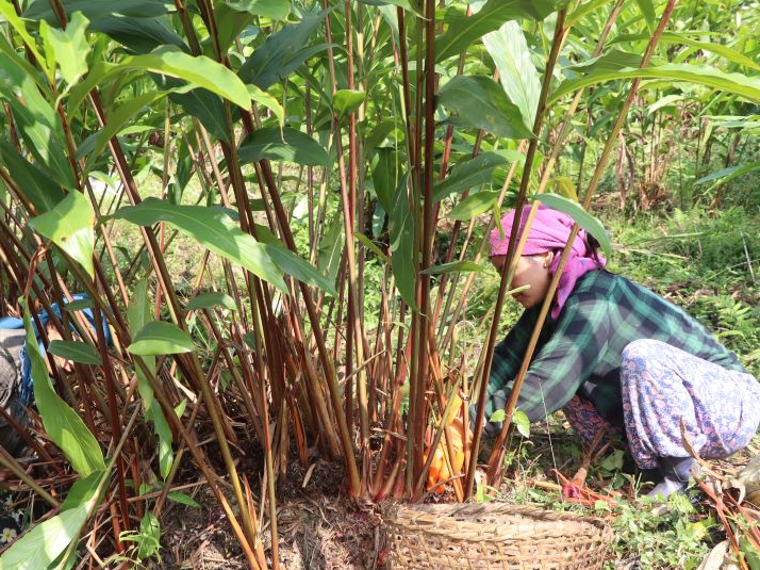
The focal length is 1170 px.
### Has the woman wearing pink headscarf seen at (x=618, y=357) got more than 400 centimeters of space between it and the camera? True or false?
false

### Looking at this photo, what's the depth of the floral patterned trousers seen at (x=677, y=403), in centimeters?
280

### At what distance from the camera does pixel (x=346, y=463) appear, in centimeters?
273

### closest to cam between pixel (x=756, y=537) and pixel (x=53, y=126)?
pixel (x=53, y=126)

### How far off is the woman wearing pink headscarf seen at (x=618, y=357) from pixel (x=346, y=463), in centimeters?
77

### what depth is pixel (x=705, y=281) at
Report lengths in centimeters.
402

